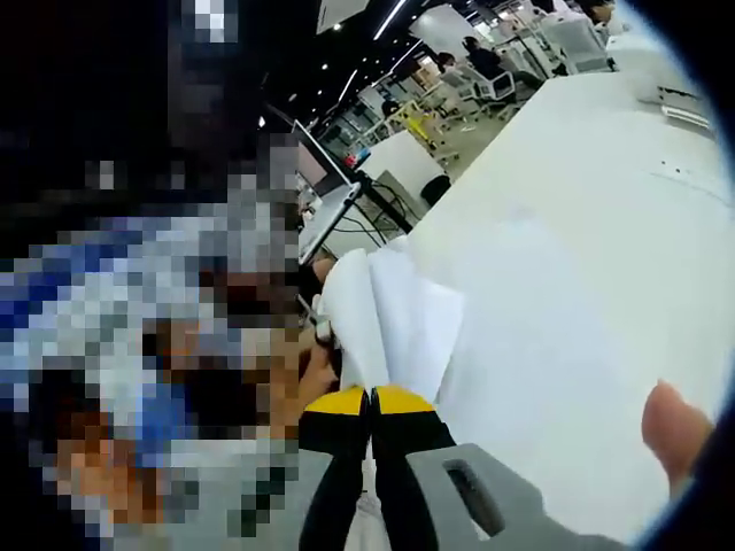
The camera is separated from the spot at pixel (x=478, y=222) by 38.7 cm.
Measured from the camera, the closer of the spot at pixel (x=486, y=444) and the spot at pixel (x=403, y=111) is the spot at pixel (x=486, y=444).
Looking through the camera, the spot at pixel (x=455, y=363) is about 26.2 cm away.
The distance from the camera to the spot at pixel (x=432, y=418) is 7.7 cm.
